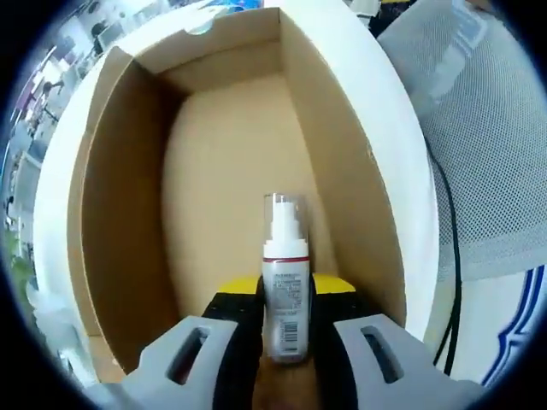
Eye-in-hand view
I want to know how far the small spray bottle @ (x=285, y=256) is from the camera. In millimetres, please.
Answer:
Approx. 104 millimetres
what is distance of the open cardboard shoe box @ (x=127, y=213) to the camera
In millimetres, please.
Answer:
Approx. 102 millimetres
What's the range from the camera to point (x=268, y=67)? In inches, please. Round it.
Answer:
Approx. 7 inches
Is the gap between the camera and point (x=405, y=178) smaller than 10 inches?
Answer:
Yes
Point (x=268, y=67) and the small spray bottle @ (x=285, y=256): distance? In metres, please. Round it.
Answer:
Approx. 0.19 metres
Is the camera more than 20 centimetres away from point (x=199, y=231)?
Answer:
No
